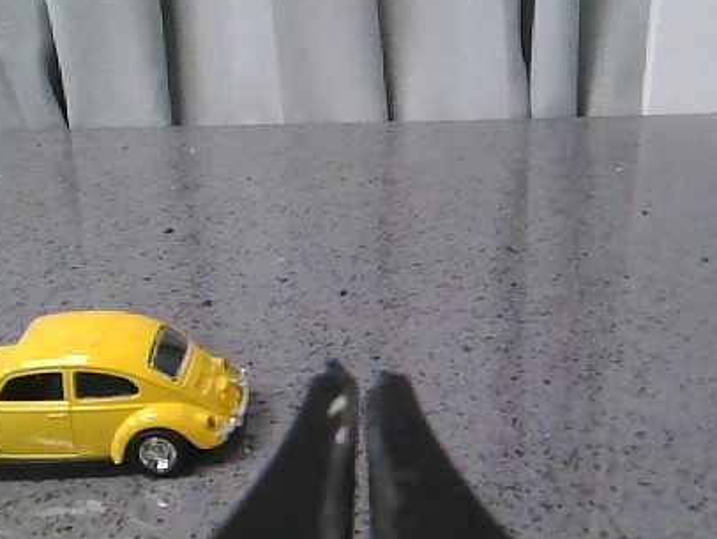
Prompt: For this image, is the spot at [177, 297] less than 1 metre away from the camera?
Options: Yes | No
Response: Yes

Prompt: For this image, is the spot at [410, 253] less than 0.24 metres away from the camera?
Options: No | Yes
Response: No

Prompt: For this image, is the spot at [278, 297] less than 0.84 metres away from the camera?
Options: Yes | No
Response: Yes

